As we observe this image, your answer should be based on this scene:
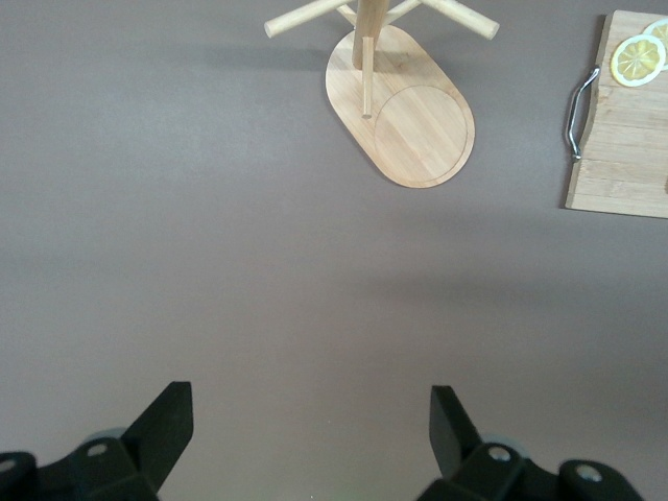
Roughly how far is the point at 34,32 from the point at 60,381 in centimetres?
47.8

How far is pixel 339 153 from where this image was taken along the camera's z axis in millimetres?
532

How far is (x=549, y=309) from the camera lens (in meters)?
0.58

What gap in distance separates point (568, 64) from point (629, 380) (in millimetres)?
463

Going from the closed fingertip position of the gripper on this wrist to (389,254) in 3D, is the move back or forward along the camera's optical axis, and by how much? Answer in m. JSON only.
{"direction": "forward", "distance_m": 0.397}

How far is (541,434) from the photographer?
2.033 ft

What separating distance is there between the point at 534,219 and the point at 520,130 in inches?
4.74

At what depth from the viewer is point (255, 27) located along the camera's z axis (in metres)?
0.50

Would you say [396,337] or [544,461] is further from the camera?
[544,461]

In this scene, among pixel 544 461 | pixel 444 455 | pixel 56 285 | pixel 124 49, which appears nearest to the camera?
pixel 444 455

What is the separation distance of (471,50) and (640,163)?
0.26 m

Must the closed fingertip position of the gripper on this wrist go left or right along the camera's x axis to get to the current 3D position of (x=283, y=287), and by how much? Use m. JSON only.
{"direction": "left", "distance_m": 0.065}

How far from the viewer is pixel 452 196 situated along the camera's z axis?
0.54 metres

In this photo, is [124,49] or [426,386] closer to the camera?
[124,49]

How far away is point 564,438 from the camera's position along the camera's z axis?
0.62 m

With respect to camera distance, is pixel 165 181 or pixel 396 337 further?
pixel 396 337

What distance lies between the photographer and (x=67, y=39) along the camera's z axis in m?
0.50

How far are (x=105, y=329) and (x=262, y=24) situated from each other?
0.47 m

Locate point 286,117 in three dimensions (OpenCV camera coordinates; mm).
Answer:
(-66, -178, 523)

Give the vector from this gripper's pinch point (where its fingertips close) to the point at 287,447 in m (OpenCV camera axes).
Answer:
(-0.067, 0.236, 0.460)

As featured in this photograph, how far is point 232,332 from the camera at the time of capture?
0.58m

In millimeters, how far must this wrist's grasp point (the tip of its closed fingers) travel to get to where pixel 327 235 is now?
401

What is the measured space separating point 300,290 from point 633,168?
468mm

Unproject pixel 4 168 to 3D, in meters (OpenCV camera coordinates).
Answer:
(-0.443, -0.115, 0.535)

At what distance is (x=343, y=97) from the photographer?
1.675 ft

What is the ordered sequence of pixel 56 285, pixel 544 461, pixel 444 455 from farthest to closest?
pixel 544 461 → pixel 56 285 → pixel 444 455

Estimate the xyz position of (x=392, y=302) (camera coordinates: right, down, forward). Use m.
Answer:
(0.079, 0.067, 0.575)
